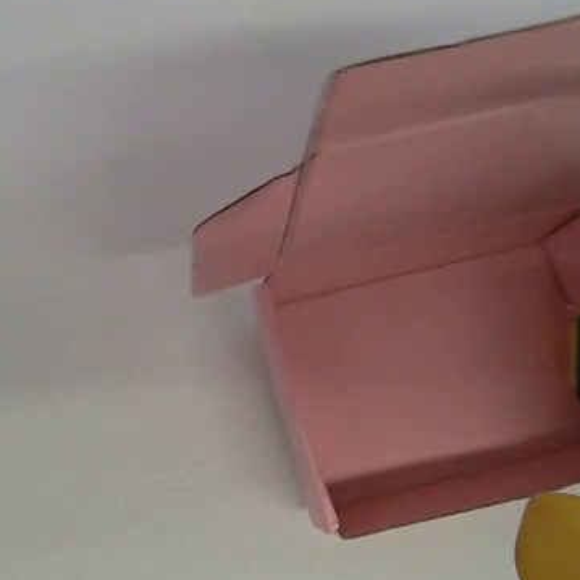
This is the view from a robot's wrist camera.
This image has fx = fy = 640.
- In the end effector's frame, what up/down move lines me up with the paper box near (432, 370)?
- 3.8 inches down.
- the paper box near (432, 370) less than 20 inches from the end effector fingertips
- Yes.
